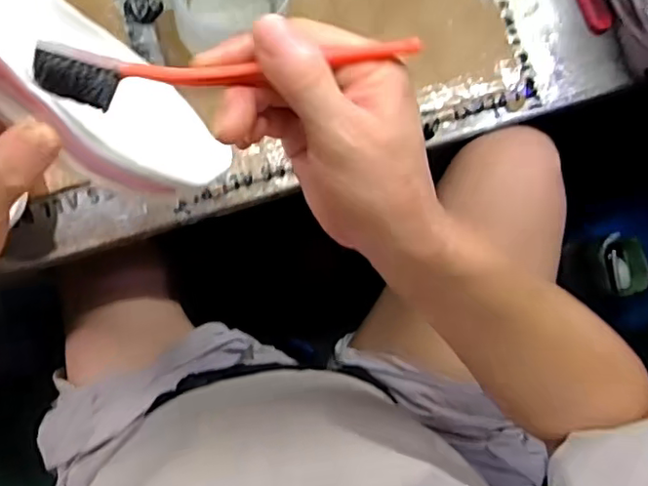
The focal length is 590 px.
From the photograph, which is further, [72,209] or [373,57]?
[72,209]

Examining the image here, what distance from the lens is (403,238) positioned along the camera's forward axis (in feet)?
0.914

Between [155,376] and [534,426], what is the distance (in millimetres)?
365

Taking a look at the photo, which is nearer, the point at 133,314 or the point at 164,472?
the point at 164,472

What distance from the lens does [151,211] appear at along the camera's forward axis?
0.511 meters

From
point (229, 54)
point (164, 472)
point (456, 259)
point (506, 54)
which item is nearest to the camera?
point (229, 54)

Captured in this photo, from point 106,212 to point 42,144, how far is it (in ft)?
0.823

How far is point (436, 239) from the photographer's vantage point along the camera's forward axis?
0.288 m

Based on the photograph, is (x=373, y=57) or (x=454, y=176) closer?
(x=373, y=57)

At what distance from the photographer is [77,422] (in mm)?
569

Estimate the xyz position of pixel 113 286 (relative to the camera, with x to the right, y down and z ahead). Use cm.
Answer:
(-24.8, 5.1, 69.9)

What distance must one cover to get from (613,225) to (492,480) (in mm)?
633

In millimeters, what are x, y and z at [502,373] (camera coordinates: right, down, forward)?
(110, 80, 364)

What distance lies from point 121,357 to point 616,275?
2.444 ft

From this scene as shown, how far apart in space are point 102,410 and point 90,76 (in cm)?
40.2

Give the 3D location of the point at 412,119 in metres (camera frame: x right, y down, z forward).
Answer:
(0.040, -0.056, 0.270)

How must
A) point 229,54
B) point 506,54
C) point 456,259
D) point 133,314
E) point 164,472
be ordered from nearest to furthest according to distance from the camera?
point 229,54 < point 456,259 < point 164,472 < point 506,54 < point 133,314

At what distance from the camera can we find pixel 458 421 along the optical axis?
523mm

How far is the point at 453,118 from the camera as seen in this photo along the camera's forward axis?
553mm

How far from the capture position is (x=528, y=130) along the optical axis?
0.556 meters

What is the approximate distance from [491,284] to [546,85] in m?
0.331

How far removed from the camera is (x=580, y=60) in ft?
1.906

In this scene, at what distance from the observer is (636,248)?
3.194 feet
